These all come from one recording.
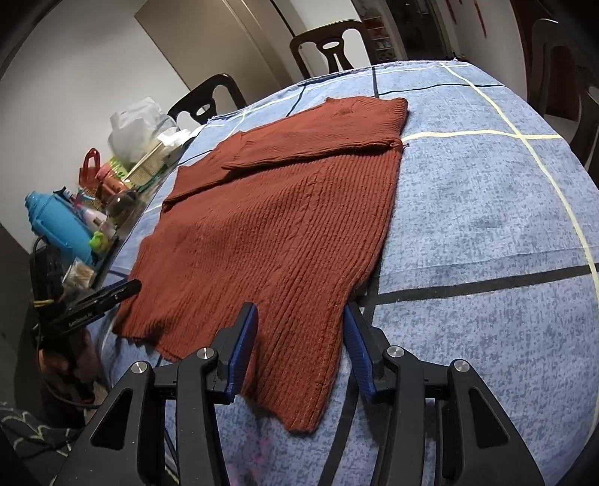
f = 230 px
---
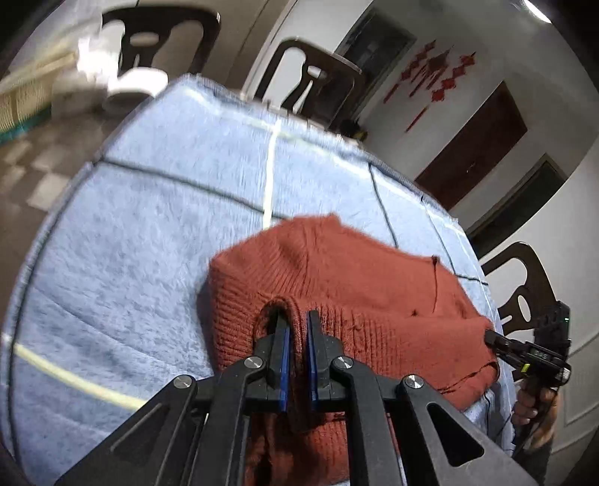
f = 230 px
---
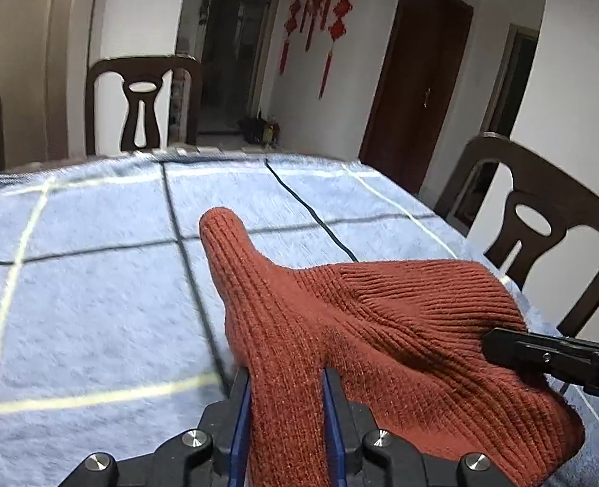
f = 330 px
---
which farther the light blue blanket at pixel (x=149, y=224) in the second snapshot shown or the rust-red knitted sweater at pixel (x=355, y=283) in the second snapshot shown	The rust-red knitted sweater
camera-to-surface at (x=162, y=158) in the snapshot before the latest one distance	16.0 cm
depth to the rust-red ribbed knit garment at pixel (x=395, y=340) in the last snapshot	13.8 cm
